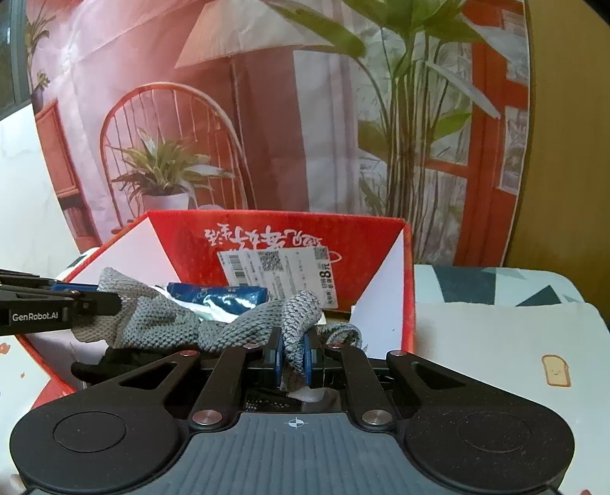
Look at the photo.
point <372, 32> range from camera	33.9 cm
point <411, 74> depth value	36.1 cm
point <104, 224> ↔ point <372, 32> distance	81.4 cm
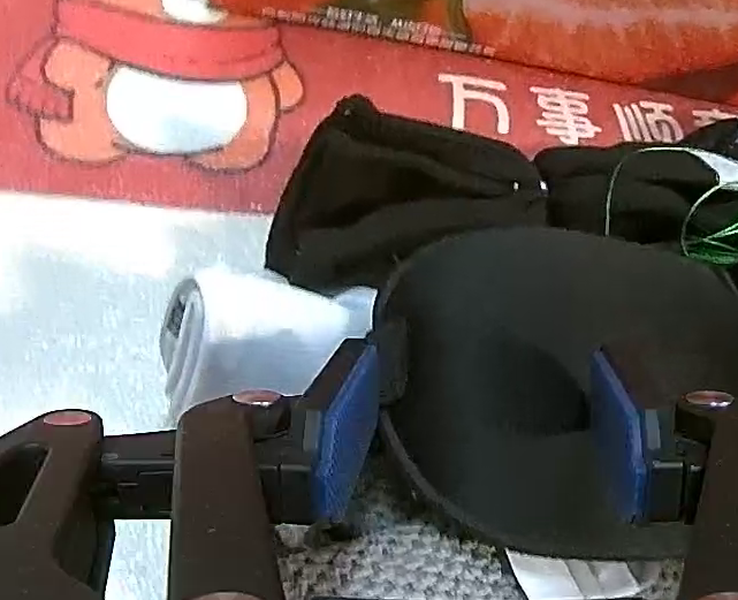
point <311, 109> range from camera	28.2 cm
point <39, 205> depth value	23.9 cm
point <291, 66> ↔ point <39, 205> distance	10.3 cm
